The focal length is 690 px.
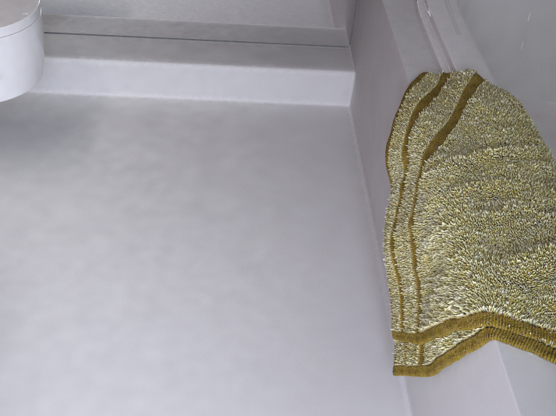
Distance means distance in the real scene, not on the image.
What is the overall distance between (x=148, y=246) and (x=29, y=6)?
2.25ft

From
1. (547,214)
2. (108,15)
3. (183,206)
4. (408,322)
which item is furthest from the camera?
(108,15)

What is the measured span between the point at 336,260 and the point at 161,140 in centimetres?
70

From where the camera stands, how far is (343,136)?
2208mm

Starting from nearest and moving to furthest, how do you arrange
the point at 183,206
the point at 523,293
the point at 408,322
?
the point at 523,293
the point at 408,322
the point at 183,206

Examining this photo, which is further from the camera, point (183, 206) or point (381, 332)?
point (183, 206)

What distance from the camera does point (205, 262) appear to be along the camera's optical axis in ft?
5.69

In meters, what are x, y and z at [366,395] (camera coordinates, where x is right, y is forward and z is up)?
(0.19, 1.46, -0.40)

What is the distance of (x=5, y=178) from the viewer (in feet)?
6.32

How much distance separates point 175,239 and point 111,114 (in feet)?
2.05

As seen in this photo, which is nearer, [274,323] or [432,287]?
[432,287]

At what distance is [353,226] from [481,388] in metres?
0.86

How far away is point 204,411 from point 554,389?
2.33ft

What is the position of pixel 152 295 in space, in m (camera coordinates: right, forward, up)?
(-0.30, 1.63, -0.21)

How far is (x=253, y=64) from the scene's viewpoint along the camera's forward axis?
227cm

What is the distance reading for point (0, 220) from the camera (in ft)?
5.87

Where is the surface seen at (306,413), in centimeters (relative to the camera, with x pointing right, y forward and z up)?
(6, 142, -43)

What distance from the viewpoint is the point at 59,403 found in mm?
1387

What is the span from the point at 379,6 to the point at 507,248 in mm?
1033

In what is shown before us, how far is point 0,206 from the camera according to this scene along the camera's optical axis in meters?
1.83

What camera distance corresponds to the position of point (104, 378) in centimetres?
144

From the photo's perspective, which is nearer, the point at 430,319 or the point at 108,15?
the point at 430,319

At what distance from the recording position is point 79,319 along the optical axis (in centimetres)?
156
